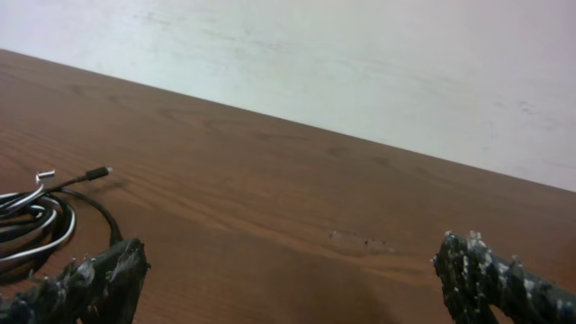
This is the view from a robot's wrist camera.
The coil at (33, 224), left or right of the fingertips, and how much?

Maybe 23.5cm to the left.

How far forward until the jaws are level with the coil at (33, 224)?

Estimated 14.7cm.

